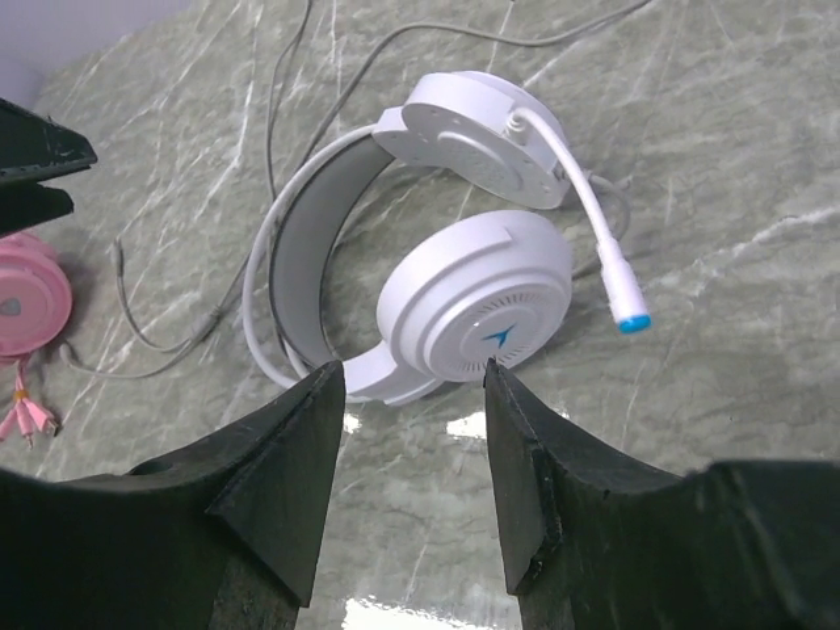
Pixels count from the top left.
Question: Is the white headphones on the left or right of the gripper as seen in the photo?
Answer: right

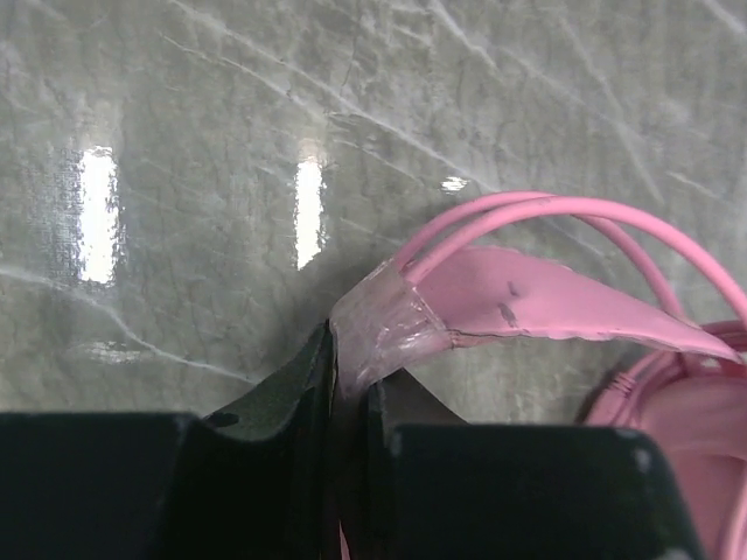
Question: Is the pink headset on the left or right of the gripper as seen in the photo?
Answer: right

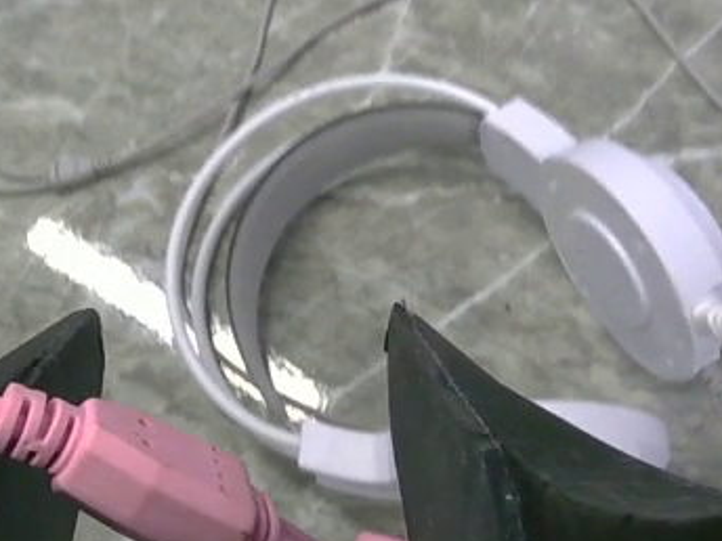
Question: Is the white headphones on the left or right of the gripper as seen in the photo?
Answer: right

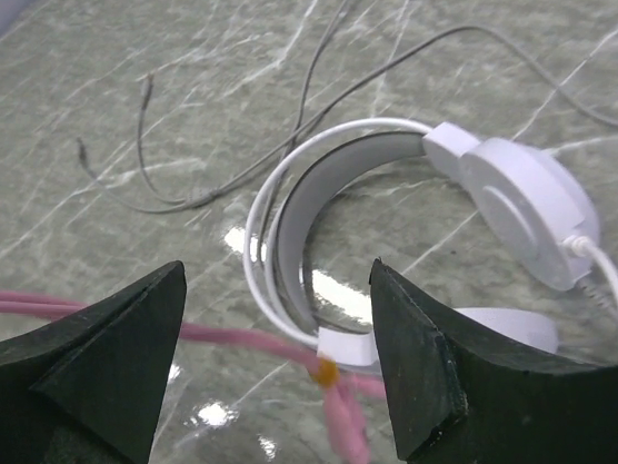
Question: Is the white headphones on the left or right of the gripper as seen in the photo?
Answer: right

